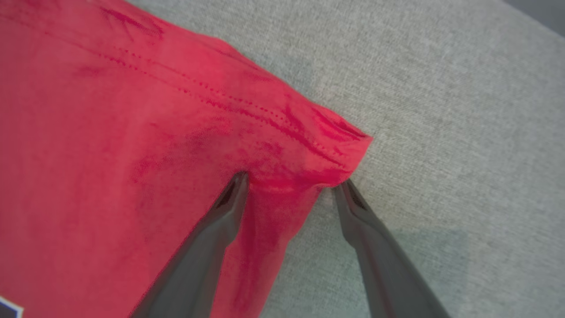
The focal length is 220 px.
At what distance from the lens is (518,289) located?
96 millimetres

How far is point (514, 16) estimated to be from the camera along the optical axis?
0.098 meters
